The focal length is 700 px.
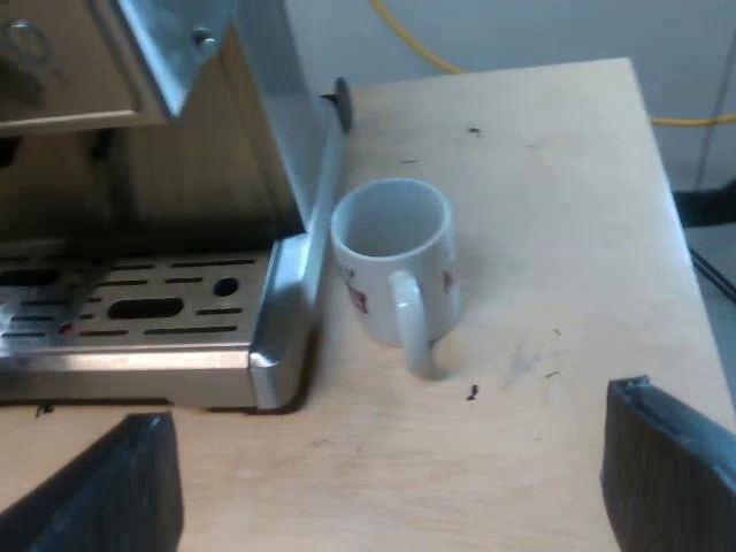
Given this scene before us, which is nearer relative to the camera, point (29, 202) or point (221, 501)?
point (221, 501)

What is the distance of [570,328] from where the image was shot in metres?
0.509

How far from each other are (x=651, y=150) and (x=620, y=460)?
58.2 centimetres

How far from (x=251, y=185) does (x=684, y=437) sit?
0.450 m

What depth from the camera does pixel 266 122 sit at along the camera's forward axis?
1.557 ft

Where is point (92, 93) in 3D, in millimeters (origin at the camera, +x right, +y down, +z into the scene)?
(-136, -93, 336)

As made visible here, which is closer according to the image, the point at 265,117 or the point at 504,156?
the point at 265,117

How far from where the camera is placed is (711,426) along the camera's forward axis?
0.298ft

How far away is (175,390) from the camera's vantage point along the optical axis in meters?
0.484

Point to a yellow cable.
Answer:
(413, 46)

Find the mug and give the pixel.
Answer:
(390,247)

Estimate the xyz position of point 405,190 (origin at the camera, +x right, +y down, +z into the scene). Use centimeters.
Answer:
(1.9, -7.0, 50.0)

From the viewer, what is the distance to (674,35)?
1.141m

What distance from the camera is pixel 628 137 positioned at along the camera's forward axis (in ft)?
2.112

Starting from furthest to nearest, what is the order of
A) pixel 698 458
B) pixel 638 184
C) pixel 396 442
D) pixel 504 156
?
pixel 504 156 > pixel 638 184 > pixel 396 442 > pixel 698 458

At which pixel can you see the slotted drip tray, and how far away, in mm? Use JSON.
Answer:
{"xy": [137, 306], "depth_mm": 510}

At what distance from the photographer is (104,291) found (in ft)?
1.711

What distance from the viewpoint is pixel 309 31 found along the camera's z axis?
1.179 meters

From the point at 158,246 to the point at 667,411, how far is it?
1.642ft

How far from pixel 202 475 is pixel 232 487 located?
0.024 meters
